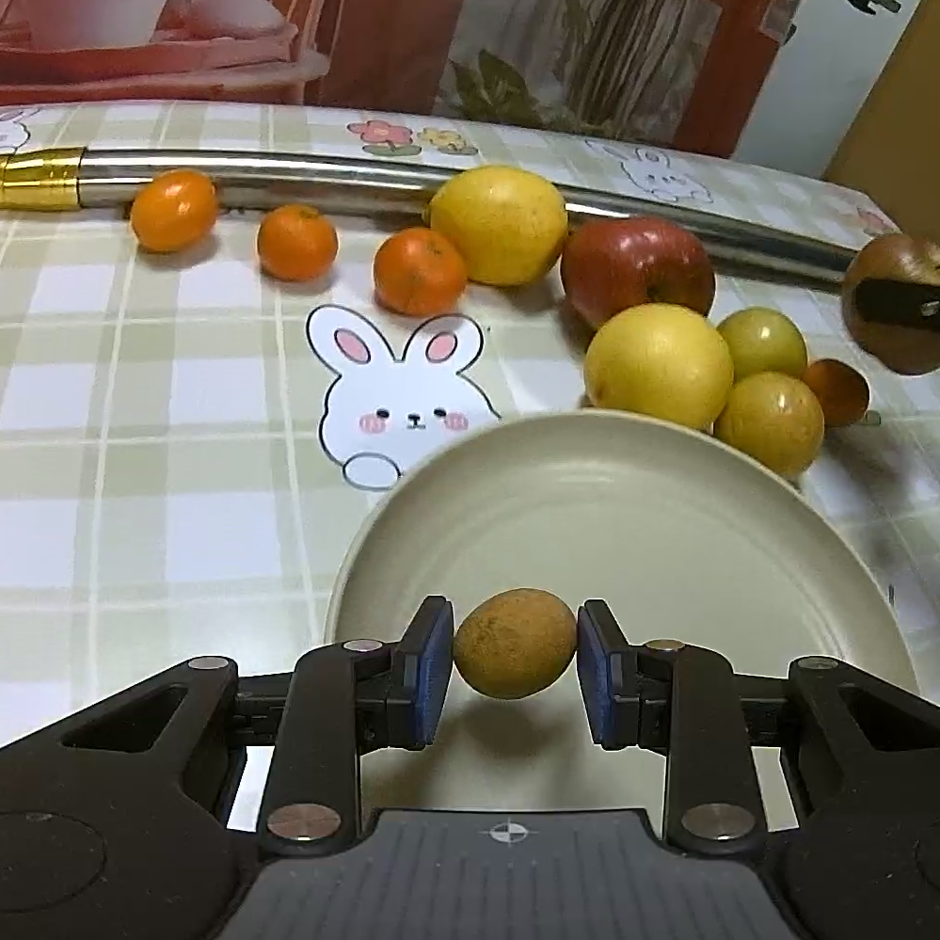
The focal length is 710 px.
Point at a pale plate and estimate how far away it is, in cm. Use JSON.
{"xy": [641, 516], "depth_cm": 24.5}
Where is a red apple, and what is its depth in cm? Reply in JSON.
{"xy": [614, 264], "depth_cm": 27.9}
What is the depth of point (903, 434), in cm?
34.9
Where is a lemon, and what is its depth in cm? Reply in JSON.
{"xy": [500, 214], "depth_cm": 28.5}
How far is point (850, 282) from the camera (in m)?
0.258
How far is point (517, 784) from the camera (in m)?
0.174
